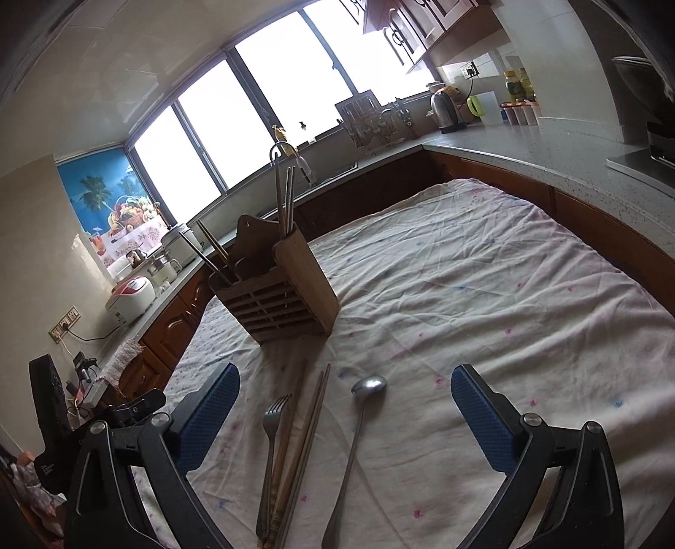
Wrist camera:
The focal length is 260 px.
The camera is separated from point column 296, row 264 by 1ft.
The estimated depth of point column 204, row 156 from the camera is 6ft.
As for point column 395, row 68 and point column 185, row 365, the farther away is point column 395, row 68.
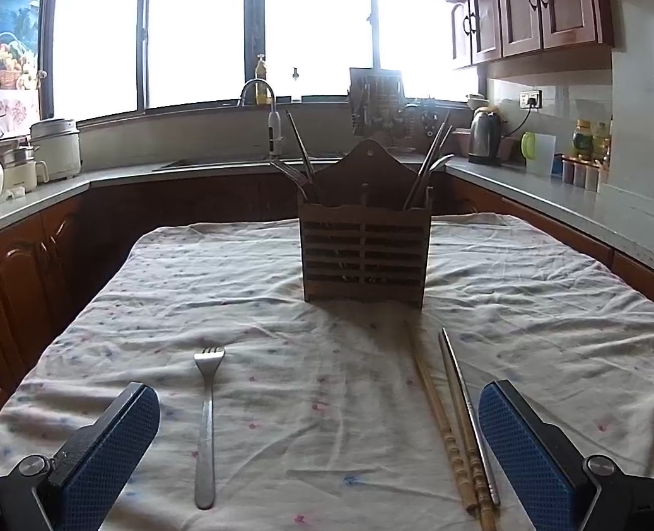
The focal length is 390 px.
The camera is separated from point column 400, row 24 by 6ft.
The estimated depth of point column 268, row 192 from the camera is 5ft.
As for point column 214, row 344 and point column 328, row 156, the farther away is point column 328, row 156.
